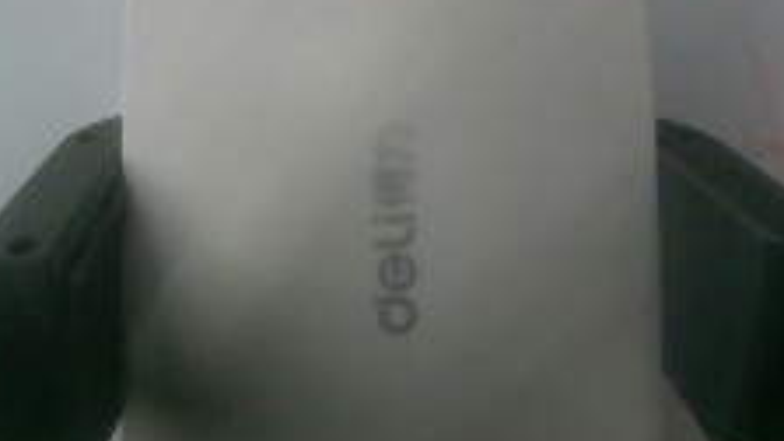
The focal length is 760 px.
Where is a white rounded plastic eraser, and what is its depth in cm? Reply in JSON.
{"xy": [386, 103], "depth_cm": 8.6}
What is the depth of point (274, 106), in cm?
8.6
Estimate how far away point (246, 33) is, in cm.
8.8
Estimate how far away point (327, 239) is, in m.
0.09
